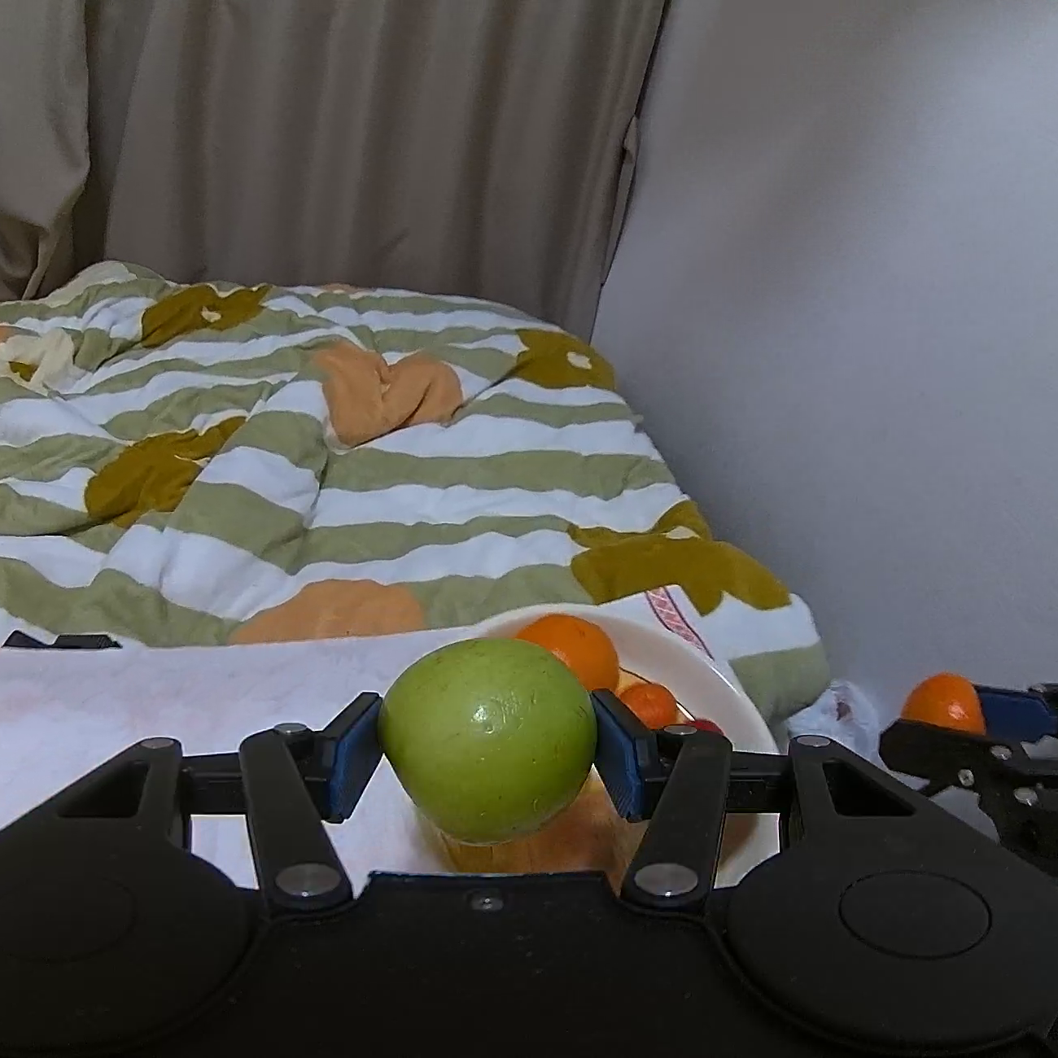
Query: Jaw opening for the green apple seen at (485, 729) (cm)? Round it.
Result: Measured across, the green apple seen at (485, 729) comes to 4 cm.
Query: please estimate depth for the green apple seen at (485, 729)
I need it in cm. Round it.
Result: The green apple seen at (485, 729) is at a depth of 12 cm.
